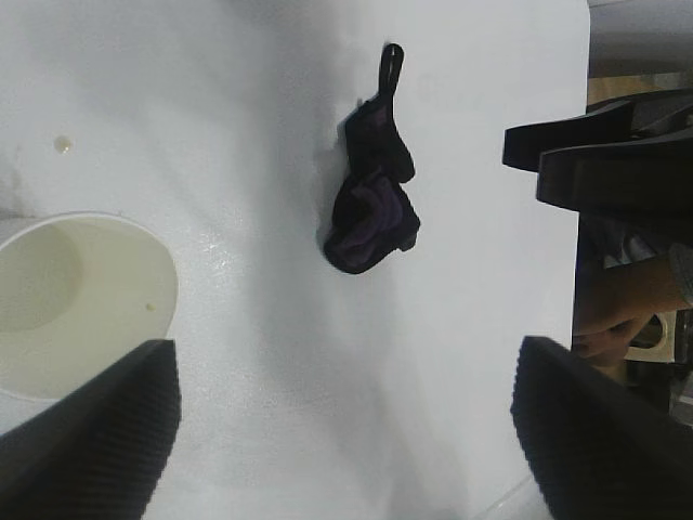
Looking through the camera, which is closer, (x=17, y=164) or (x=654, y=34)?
(x=17, y=164)

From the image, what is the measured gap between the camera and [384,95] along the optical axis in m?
0.40

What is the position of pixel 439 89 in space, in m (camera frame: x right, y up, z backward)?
(0.070, 0.126, -0.455)

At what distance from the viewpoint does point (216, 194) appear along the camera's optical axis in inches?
12.44

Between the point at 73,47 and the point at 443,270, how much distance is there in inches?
13.03

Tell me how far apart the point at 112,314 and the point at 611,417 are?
20.9 cm

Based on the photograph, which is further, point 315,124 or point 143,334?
point 315,124

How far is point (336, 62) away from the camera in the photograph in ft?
1.22

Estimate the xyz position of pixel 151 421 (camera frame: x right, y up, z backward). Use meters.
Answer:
(-0.038, -0.034, -0.106)

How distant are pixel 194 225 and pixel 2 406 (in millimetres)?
121

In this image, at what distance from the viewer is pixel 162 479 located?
313mm

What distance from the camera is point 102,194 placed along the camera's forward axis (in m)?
0.27

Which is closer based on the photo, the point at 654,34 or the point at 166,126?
the point at 166,126

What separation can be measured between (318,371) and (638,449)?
32.6 cm

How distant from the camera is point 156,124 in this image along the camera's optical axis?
286 mm

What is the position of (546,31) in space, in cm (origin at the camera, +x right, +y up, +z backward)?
(19.9, 21.8, -57.9)

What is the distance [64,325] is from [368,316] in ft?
0.74

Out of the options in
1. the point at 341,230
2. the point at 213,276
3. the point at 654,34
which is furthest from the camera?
the point at 654,34

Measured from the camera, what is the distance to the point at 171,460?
1.035 feet

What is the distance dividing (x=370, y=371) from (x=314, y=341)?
0.07 meters

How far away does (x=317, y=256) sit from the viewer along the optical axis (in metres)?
0.38

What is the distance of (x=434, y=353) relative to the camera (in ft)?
1.62

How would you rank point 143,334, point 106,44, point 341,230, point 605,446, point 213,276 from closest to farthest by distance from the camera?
1. point 605,446
2. point 143,334
3. point 106,44
4. point 213,276
5. point 341,230
